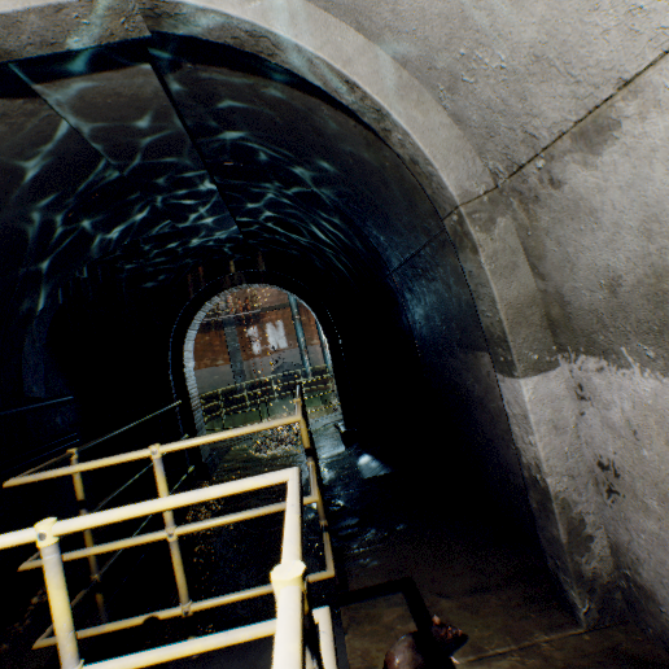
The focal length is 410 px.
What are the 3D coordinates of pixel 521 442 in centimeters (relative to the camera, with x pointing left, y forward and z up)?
(-101, 233, -58)

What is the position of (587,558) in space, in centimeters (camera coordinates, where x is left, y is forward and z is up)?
(-125, 217, -111)

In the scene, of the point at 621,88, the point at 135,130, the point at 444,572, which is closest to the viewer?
the point at 621,88

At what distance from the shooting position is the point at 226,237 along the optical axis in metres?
7.11

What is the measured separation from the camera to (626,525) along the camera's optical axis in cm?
200

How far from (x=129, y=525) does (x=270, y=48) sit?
201 inches

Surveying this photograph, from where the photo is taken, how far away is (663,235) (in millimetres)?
1407

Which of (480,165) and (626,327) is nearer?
(626,327)

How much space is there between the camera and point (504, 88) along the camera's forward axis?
175 centimetres

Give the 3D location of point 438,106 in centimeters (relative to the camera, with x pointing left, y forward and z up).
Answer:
(-54, 215, 119)

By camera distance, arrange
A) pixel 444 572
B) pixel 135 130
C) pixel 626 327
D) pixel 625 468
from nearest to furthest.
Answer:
pixel 626 327 → pixel 625 468 → pixel 444 572 → pixel 135 130

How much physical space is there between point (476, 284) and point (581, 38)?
1.18 m

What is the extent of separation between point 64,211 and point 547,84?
180 inches

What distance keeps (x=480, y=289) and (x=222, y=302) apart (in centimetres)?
2097

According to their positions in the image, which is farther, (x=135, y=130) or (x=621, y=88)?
(x=135, y=130)

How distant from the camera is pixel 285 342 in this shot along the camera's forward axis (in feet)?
78.8

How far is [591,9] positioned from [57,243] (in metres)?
5.10

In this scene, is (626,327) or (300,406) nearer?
(626,327)

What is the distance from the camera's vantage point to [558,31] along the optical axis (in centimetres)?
141

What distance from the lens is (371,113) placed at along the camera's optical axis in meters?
2.26

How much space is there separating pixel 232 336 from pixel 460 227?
71.6 feet

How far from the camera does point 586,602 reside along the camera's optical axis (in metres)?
2.16

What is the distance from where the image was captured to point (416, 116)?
2.14m
